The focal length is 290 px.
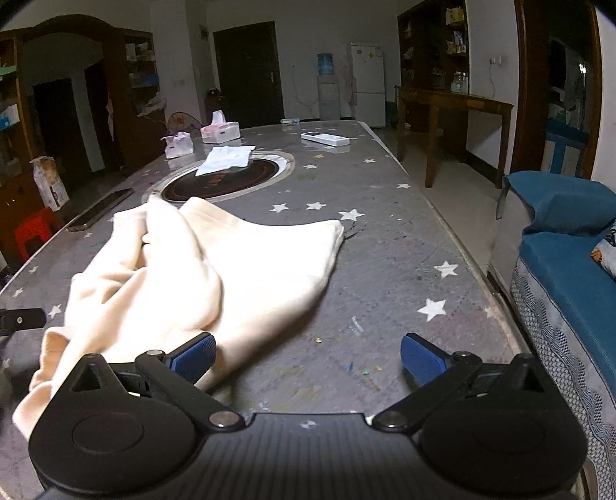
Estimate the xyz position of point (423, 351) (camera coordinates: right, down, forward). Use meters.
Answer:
(0.049, 0.036, 0.110)

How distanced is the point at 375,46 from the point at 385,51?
411 millimetres

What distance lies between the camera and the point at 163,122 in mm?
3465

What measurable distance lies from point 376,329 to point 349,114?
480.9cm

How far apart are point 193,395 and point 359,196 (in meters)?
0.35

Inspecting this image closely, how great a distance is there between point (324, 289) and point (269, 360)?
7.8cm

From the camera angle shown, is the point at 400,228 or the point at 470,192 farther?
the point at 470,192

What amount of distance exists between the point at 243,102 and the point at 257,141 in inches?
168.05

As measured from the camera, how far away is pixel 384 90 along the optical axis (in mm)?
3748

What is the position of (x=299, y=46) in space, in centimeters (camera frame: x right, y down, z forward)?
(-13.3, -360.3, 366.1)

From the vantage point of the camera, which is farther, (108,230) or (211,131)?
(211,131)

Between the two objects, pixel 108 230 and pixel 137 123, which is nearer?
pixel 108 230

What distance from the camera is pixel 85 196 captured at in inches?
120.57

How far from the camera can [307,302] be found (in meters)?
0.21

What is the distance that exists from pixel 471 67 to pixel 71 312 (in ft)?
10.56

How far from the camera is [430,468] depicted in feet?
0.13

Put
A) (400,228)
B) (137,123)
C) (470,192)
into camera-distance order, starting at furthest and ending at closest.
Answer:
(137,123) > (470,192) > (400,228)

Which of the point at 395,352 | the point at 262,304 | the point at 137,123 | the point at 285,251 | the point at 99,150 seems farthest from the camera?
the point at 99,150

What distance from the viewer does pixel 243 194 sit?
1.391 ft

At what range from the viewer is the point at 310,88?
4.10 metres

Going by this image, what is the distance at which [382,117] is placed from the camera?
4.02 m

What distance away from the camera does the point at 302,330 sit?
0.20m

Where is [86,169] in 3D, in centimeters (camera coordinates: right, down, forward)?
(-368.9, -162.1, 349.4)
